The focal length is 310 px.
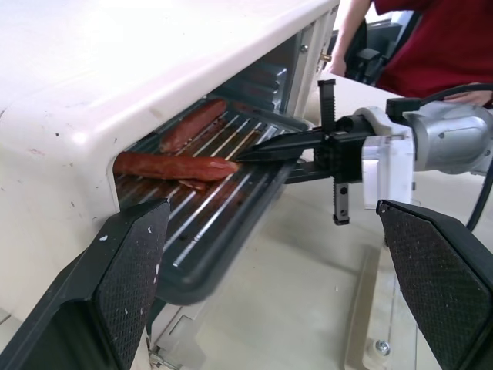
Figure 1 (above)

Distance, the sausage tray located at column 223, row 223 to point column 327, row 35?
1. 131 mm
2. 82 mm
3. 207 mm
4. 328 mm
3
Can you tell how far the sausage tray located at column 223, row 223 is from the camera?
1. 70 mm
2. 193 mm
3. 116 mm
2
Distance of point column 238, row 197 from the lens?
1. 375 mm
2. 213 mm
2
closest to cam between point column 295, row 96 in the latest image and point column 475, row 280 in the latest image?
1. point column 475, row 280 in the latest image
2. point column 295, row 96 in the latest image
1
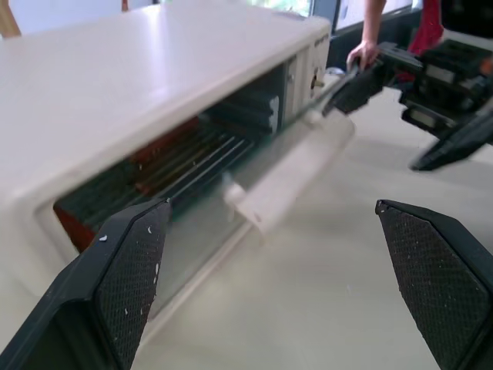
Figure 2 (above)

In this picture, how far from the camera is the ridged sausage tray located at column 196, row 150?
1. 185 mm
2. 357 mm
2
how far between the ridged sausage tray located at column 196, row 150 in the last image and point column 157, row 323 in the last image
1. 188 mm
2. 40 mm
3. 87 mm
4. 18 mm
1
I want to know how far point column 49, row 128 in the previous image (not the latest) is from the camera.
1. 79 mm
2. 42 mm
1
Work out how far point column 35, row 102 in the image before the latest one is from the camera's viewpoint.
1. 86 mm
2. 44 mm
1
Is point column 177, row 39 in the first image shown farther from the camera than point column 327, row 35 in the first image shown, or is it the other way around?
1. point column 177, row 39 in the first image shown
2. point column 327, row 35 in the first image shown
2
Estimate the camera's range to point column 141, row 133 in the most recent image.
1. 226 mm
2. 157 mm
2
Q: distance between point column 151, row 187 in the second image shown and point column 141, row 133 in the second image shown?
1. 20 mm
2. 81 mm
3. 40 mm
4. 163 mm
4
